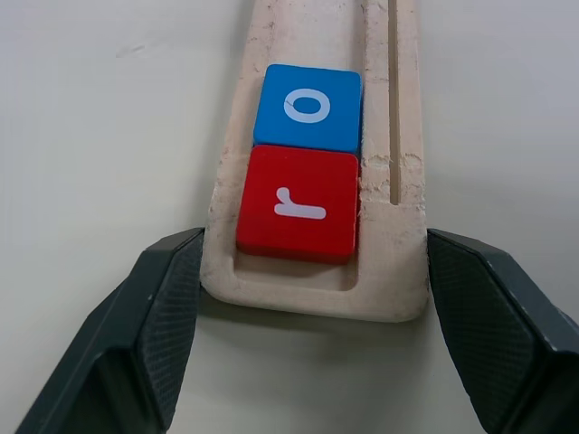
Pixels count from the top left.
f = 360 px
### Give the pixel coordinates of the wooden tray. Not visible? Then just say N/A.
(397,271)

